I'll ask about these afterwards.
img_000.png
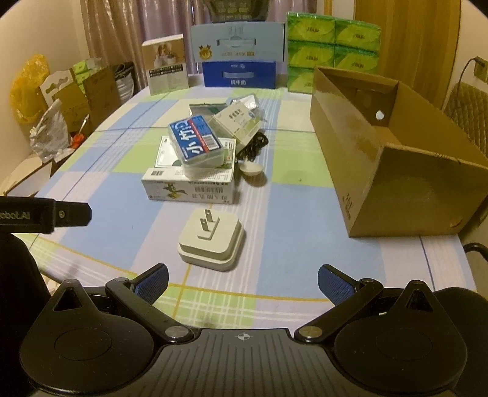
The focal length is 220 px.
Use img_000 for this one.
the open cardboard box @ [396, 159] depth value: 6.7 in
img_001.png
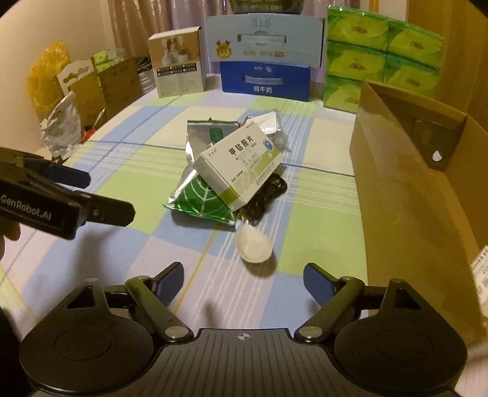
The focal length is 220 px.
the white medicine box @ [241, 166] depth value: 10.0 in
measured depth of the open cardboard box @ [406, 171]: 5.4 in
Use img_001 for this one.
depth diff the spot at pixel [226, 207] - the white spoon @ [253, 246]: 1.6 in
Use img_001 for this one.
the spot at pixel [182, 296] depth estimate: 7.8 in
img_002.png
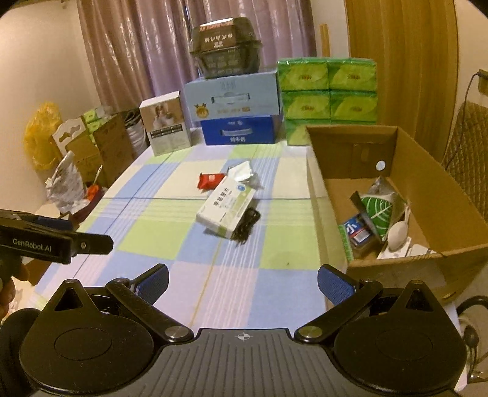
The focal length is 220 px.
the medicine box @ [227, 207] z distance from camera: 16.1 in
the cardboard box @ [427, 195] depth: 11.9 in
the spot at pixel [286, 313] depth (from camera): 10.8 in
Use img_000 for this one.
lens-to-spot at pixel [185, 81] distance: 24.9 in
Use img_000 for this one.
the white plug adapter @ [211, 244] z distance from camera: 8.8 in
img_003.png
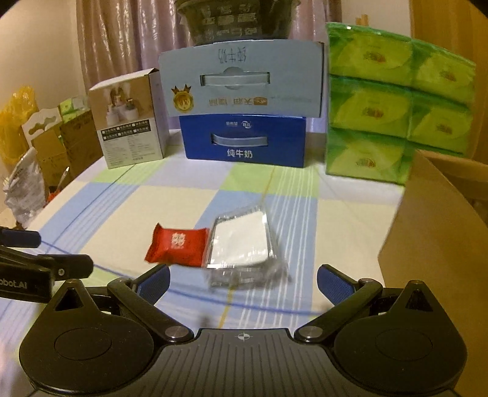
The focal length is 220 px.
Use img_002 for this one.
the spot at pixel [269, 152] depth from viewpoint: 24.4 in
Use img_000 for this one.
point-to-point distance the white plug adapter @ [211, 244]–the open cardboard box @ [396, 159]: 7.7 in
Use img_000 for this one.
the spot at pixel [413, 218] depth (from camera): 8.8 in
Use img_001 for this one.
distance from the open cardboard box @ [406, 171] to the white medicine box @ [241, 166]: 6.7 in
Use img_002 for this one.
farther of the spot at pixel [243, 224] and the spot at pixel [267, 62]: The spot at pixel [267, 62]
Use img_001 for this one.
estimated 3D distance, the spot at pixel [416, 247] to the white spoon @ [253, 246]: 5.6 in
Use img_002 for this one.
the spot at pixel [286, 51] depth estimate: 47.9 in
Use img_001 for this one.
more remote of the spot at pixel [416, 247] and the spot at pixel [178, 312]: The spot at pixel [178, 312]
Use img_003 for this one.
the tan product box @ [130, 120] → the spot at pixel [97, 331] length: 16.7 in
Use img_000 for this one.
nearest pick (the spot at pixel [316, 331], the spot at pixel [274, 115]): The spot at pixel [316, 331]
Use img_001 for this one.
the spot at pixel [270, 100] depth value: 19.2 in
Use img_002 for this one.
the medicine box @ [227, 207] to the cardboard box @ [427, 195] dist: 14.4 in
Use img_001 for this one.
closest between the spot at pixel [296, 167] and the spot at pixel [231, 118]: The spot at pixel [296, 167]
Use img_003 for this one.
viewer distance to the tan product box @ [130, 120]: 14.8 in
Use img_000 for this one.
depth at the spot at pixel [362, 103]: 16.7 in
